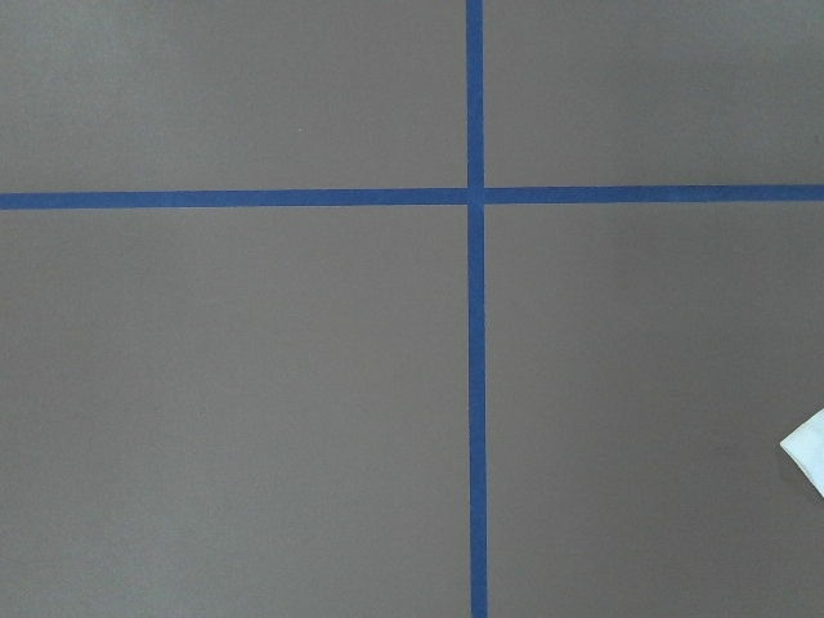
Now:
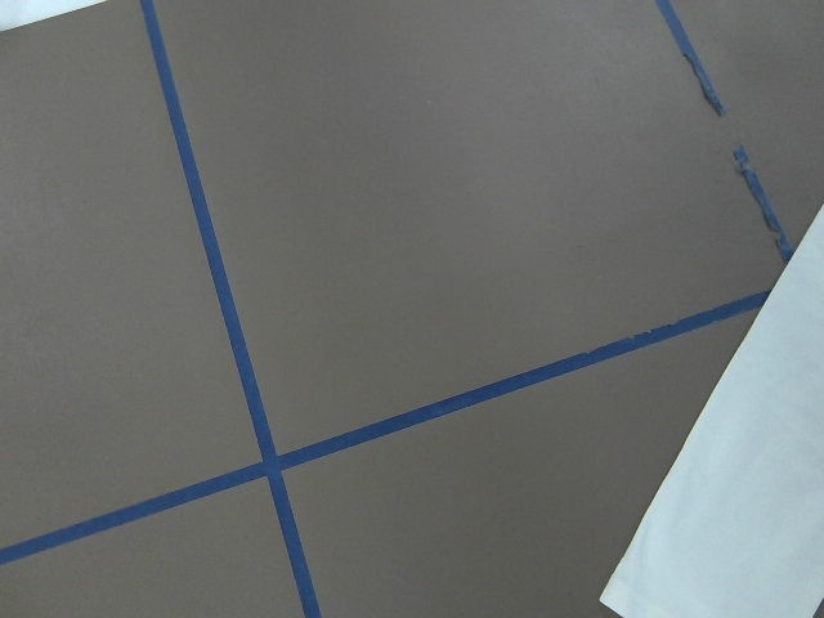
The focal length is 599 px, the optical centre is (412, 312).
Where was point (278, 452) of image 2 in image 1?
[487, 185]
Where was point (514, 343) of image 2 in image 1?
[786, 148]
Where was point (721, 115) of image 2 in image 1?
out of view
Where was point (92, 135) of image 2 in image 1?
out of view
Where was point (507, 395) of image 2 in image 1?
[758, 203]
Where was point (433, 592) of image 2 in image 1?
[608, 379]
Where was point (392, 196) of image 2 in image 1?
out of view
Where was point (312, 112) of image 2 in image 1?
out of view
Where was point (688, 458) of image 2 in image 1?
out of view
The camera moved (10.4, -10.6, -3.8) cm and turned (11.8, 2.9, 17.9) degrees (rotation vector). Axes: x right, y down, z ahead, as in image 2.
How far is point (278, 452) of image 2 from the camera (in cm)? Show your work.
Match in image 1: (487, 185)
Lens distortion: small
With the camera's turn undone = (487, 185) rotated by (-11.8, -2.9, -17.9) degrees = (433, 297)
Disparity in x = 433 − 278 = 155 px
Pixels from centre = 433 − 412 = 21 px
Depth = (focal length × move right − pixels from centre × move ahead) ÷ disparity = (599 × 10.4 − 21 × (-3.8)) ÷ 155 = (6229.6 − (-79.8)) ÷ 155 = 6309.4 ÷ 155 = 40.7 cm
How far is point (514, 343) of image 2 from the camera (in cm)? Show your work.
Match in image 1: (786, 148)
Lens distortion: small
With the camera's turn undone = (786, 148) rotated by (-11.8, -2.9, -17.9) degrees = (684, 183)
Disparity in x = 684 − 514 = 170 px
Pixels from centre = 684 − 412 = 272 px
Depth = (focal length × move right − pixels from centre × move ahead) ÷ disparity = (599 × 10.4 − 272 × (-3.8)) ÷ 170 = (6229.6 − (-1033.6)) ÷ 170 = 7263.2 ÷ 170 = 42.7 cm
